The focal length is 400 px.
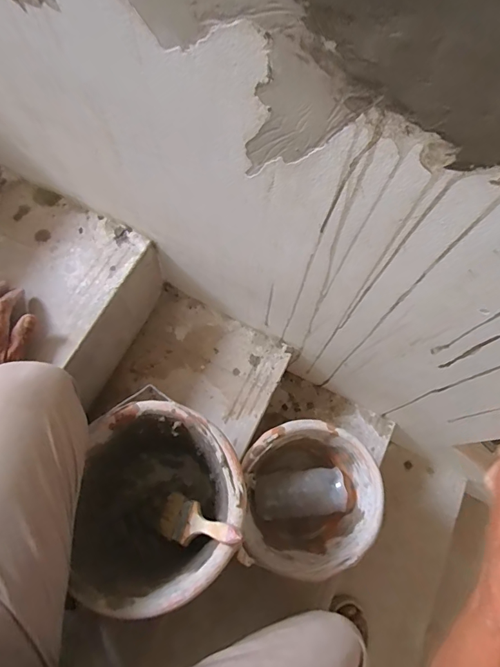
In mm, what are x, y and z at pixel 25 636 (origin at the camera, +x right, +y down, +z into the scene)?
(-210, 283, 371)

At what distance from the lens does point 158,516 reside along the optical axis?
0.608 metres

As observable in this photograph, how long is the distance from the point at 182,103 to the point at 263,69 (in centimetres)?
9.4

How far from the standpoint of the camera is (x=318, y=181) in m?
0.361

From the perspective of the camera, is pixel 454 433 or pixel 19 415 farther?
pixel 454 433

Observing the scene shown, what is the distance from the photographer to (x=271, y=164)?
37.1 cm

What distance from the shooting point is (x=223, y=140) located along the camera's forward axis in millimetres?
373

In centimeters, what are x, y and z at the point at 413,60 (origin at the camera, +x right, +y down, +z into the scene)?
(9.8, -16.3, 23.8)

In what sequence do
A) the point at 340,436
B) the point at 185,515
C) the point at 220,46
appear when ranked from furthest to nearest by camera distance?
the point at 340,436, the point at 185,515, the point at 220,46

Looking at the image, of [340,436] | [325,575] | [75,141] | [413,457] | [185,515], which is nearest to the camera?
[75,141]

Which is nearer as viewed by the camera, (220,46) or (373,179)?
(220,46)

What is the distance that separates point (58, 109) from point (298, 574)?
71.6 cm

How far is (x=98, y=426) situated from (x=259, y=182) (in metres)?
0.385

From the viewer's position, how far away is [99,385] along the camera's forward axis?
684 mm

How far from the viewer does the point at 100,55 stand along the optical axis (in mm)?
352

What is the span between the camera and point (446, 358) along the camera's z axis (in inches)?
21.16

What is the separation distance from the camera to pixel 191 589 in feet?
1.575

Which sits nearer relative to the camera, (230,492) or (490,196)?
(490,196)

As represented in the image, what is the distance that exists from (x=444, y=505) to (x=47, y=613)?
0.931 metres

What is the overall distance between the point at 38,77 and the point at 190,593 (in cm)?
60.2

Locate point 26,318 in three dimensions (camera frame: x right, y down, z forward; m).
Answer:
(-0.299, -0.019, 0.531)

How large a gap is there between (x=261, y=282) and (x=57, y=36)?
1.139 ft

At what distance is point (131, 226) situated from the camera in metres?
0.620
